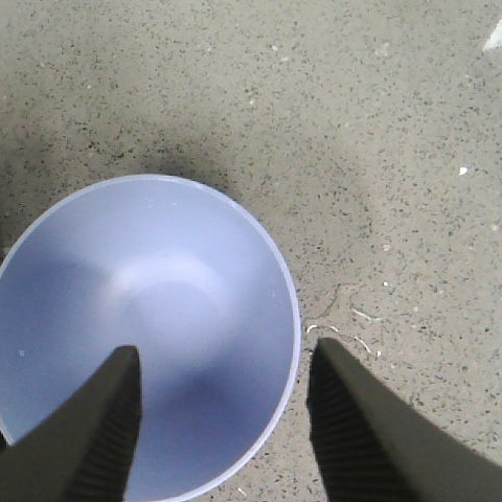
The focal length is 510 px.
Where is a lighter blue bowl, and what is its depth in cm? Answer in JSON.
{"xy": [152, 261], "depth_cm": 30.6}
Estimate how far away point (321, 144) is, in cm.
32.4
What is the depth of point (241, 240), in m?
0.26
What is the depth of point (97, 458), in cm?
8.0
